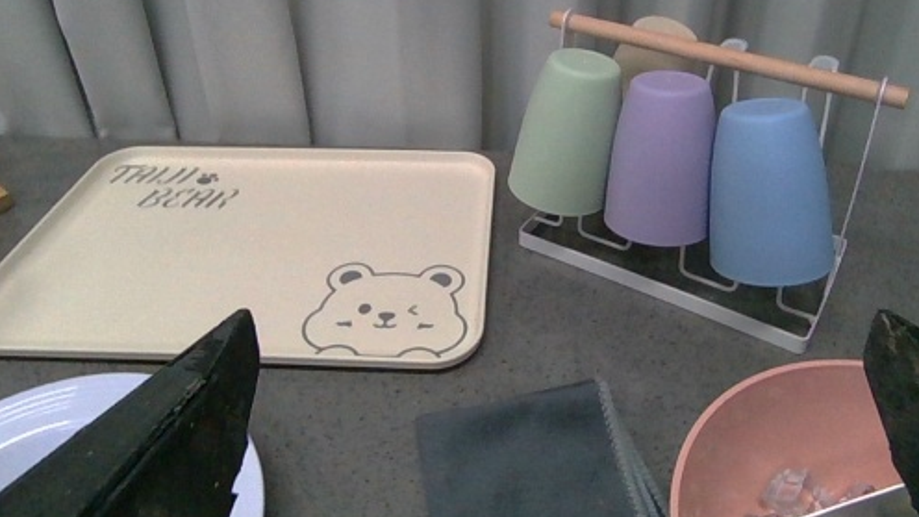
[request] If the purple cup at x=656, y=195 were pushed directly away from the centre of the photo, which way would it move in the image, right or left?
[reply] right
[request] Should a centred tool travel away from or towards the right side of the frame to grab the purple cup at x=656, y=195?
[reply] towards
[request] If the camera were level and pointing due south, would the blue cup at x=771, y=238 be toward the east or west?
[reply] west
